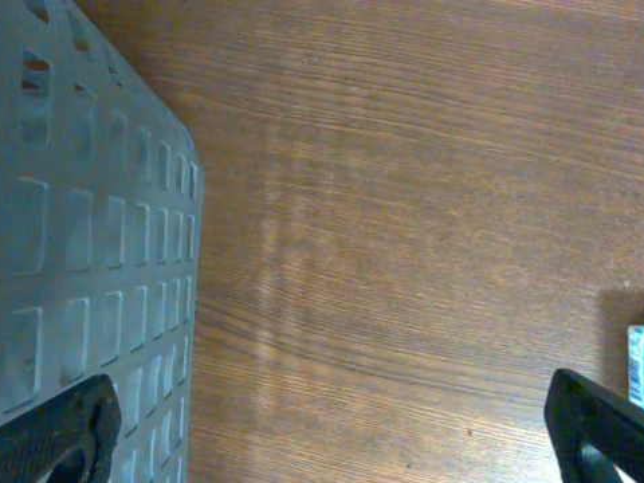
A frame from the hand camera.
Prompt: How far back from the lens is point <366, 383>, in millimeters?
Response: About 300 mm from the camera.

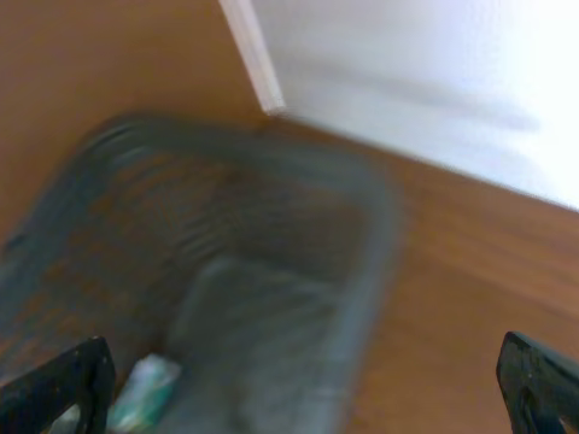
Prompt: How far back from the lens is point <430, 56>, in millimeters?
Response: About 464 mm from the camera.

